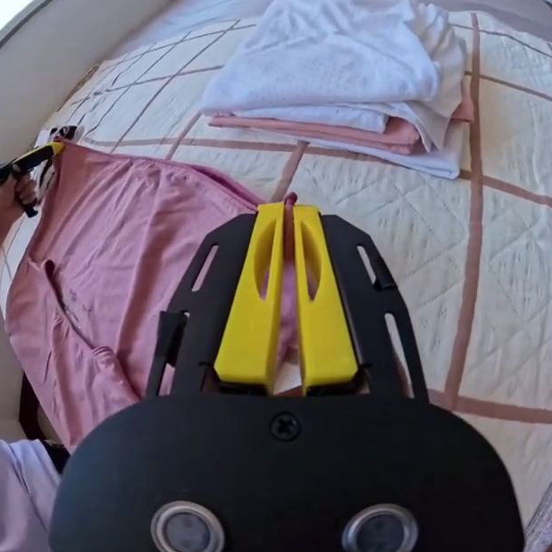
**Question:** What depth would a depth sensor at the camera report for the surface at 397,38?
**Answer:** approx. 15.8 cm

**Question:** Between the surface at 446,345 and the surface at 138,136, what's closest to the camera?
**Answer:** the surface at 446,345

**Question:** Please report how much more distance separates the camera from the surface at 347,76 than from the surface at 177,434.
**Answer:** approx. 13.2 cm

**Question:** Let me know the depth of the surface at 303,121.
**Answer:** approx. 22.9 cm

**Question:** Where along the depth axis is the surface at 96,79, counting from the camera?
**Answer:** approx. 71.4 cm

